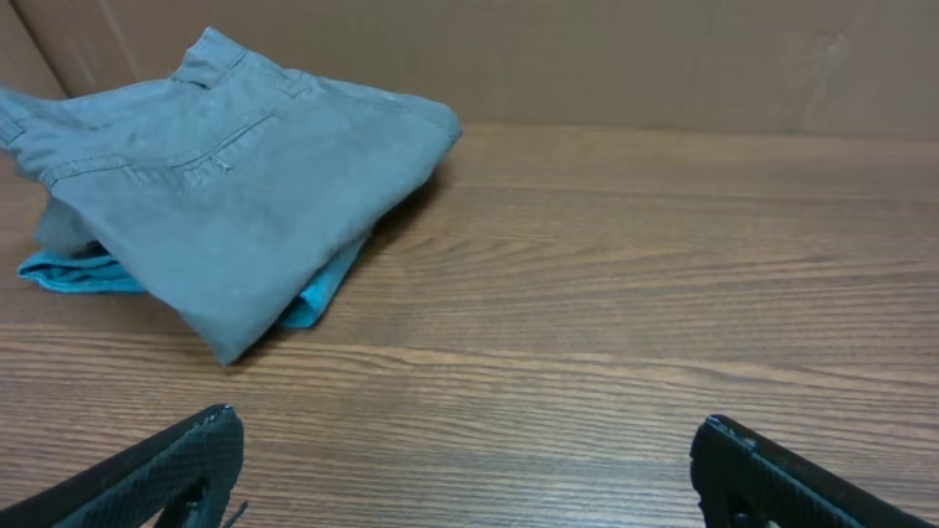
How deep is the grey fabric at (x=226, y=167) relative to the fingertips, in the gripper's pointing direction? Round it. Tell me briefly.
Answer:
About 26cm.
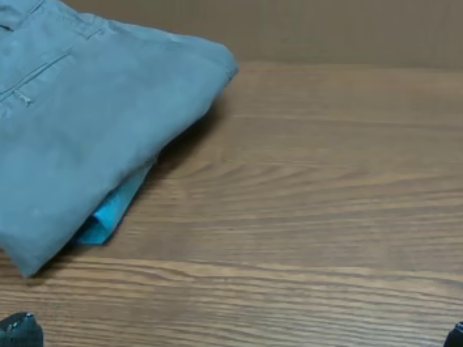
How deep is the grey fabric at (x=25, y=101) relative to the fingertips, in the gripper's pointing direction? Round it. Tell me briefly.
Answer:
About 26cm.
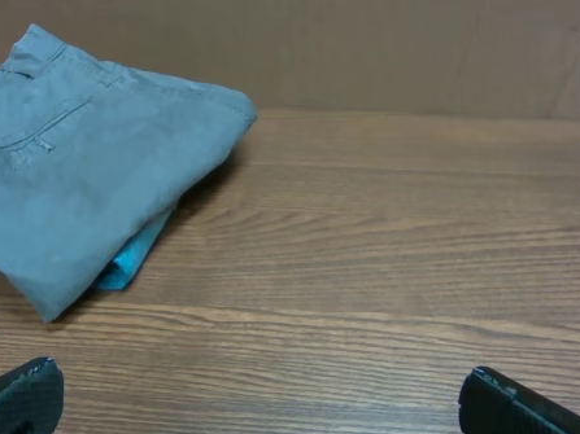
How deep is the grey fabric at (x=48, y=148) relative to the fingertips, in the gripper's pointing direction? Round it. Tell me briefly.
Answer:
About 26cm.
